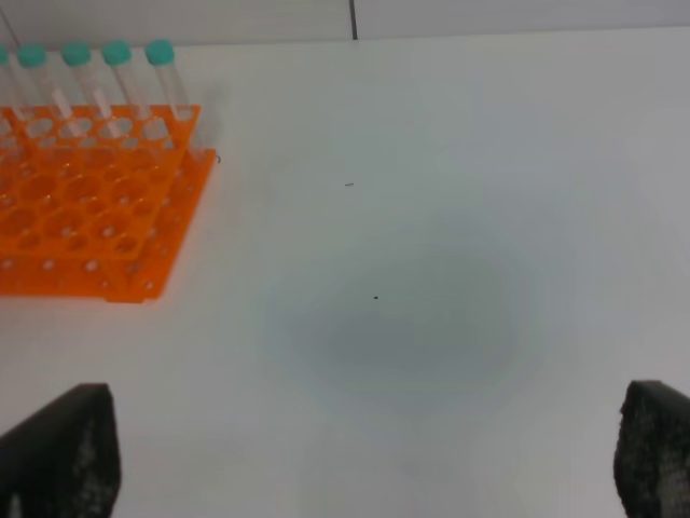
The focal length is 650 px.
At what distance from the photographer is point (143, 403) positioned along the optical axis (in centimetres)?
42.9

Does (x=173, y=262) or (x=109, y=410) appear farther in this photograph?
(x=173, y=262)

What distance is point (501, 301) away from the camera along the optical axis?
1.497ft

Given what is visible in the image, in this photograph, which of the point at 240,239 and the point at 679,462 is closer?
the point at 679,462

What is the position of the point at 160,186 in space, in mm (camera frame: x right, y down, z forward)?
(-138, -58, 493)

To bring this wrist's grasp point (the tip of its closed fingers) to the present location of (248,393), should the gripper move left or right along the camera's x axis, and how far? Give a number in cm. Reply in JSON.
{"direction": "left", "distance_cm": 6.6}

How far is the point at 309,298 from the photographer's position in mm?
475

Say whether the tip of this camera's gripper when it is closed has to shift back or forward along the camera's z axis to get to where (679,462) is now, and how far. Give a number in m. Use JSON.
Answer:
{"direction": "back", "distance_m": 0.020}

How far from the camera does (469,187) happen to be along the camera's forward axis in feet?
1.762

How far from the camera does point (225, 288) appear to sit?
0.489 metres

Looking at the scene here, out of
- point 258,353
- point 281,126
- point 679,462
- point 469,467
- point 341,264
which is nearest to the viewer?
point 679,462

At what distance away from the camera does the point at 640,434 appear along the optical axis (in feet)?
0.365

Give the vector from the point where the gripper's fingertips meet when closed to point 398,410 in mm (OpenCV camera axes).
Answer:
(30, 62, 289)

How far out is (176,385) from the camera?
17.16 inches

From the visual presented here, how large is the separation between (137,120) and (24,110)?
99mm

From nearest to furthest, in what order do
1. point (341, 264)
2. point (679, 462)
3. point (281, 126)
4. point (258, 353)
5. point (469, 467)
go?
point (679, 462)
point (469, 467)
point (258, 353)
point (341, 264)
point (281, 126)

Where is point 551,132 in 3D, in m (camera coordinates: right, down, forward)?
(0.183, -0.115, 0.573)

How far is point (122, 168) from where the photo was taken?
512 millimetres

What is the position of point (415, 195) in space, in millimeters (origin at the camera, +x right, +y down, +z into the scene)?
(60, -56, 537)

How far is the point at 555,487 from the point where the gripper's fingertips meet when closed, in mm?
290

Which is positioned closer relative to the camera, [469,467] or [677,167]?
[469,467]

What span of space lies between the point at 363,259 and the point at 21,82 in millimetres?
334

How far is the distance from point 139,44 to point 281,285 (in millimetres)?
410

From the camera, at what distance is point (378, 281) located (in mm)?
479

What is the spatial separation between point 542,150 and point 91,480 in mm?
515

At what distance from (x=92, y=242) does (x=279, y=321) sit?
0.142 meters

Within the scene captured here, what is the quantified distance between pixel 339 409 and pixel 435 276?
126 mm
